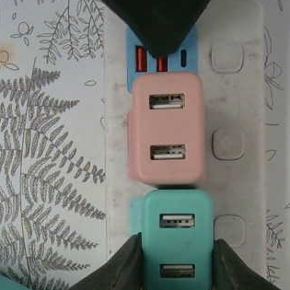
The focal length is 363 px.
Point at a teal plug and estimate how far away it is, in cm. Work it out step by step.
Position in the image: (177, 229)
Edge pixels: (142, 244), (213, 244)
Span in the image = 213 - 142 = 71 px
Real span ≈ 2.5 cm
Distance from the camera = focal length × real span / span in the image = 363 × 2.5 / 71 = 12.8 cm
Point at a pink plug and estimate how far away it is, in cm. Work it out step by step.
Position in the image: (167, 127)
Edge pixels: (166, 72), (166, 183)
Span in the image = 183 - 72 = 111 px
Real span ≈ 3.9 cm
Distance from the camera = focal length × real span / span in the image = 363 × 3.9 / 111 = 12.8 cm
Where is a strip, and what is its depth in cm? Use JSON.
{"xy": [241, 99], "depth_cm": 17.3}
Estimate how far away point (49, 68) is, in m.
0.204
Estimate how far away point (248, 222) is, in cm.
17.4
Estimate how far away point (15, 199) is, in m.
0.205
